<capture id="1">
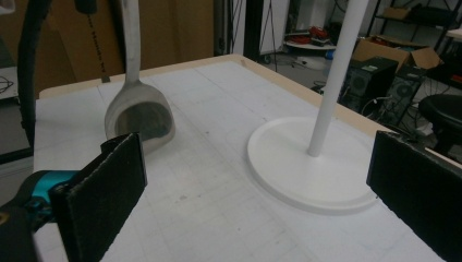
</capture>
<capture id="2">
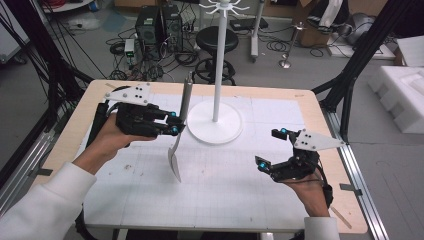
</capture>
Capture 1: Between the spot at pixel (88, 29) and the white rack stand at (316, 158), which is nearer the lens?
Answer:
The white rack stand at (316, 158).
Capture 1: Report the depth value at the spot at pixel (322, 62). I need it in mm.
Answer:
Roughly 2723 millimeters.
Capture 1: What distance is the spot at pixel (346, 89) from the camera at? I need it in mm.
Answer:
Roughly 1658 millimeters.
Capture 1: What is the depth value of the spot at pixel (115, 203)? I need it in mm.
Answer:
Roughly 69 millimeters.
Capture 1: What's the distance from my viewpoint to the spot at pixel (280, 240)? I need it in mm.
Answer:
Roughly 262 millimeters.
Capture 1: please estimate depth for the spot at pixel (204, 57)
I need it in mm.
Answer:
Roughly 2125 millimeters.
